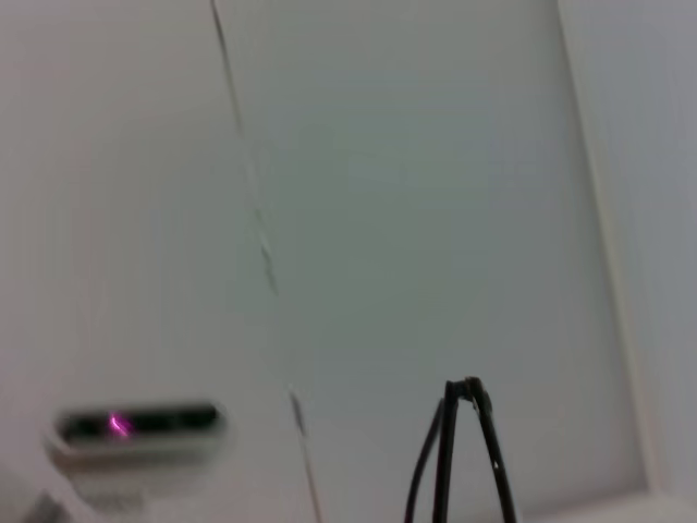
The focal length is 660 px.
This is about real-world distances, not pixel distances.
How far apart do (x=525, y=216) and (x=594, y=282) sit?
11.7 centimetres

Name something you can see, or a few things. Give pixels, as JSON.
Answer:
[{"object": "glasses", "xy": [444, 458]}]

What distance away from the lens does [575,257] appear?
78.2 cm

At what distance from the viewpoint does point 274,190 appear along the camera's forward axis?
2.340 ft

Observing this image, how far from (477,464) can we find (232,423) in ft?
0.932

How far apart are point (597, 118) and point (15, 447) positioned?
0.715 meters

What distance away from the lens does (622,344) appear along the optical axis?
2.596ft

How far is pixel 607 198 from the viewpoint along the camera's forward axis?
76.9 centimetres

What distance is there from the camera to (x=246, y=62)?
705 millimetres

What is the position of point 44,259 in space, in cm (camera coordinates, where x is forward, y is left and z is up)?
(67.5, 31.6, 0.4)

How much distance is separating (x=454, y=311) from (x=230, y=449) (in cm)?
29.1

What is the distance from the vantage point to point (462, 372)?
0.757 meters

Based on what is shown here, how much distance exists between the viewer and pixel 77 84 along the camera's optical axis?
0.676 metres

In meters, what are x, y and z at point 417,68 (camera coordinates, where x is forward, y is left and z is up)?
(0.740, -0.069, 0.218)

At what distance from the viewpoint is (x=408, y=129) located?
74.0 cm
